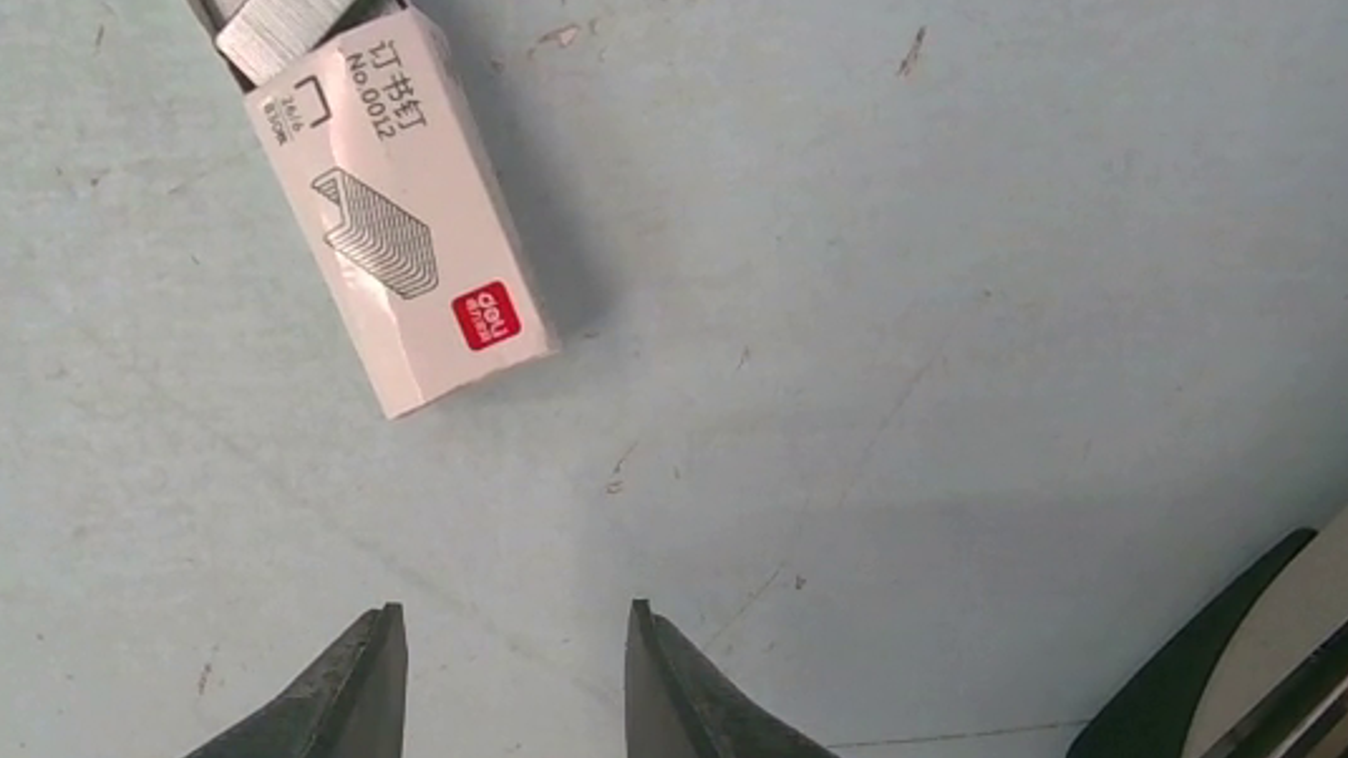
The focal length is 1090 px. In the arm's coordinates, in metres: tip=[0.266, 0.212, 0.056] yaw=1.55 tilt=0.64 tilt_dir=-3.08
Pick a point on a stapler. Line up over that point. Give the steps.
Stapler: at (1319, 658)
Where the gripper would land: (528, 538)
Gap right in the picture ≈ 0.122 m
Gap up in the picture ≈ -0.009 m
Picture right, in the arm's axes = (cos(yaw), sin(yaw)) = (cos(1.55), sin(1.55)) = (0.021, 1.000)
Picture up, in the arm's axes = (-sin(yaw), cos(yaw)) = (-1.000, 0.021)
Move = gap right × picture right + gap up × picture up = 0.122 × (0.021, 1.000) + (-0.009) × (-1.000, 0.021) = (0.012, 0.122) m
Goal = tip + move = (0.266, 0.212) + (0.012, 0.122) = (0.278, 0.334) m
Distance to move = √(0.012² + 0.122²) = 0.123 m
Lined up to begin with (within 0.02 m)? 0.123 ≥ 0.02, so no
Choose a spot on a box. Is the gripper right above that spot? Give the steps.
Box: at (361, 107)
Where the gripper would land: (528, 538)
Gap right in the picture ≈ -0.024 m
Gap up in the picture ≈ 0.071 m
Picture right, in the arm's axes = (cos(yaw), sin(yaw)) = (cos(1.55), sin(1.55)) = (0.021, 1.000)
Picture up, in the arm's axes = (-sin(yaw), cos(yaw)) = (-1.000, 0.021)
Move = gap right × picture right + gap up × picture up = -0.024 × (0.021, 1.000) + 0.071 × (-1.000, 0.021) = (-0.072, -0.023) m
Goal = tip + move = (0.266, 0.212) + (-0.072, -0.023) = (0.194, 0.189) m
Distance to move = √((-0.072)² + (-0.023)²) = 0.076 m
Lined up (within 0.02 m)? 0.076 ≥ 0.02, so no
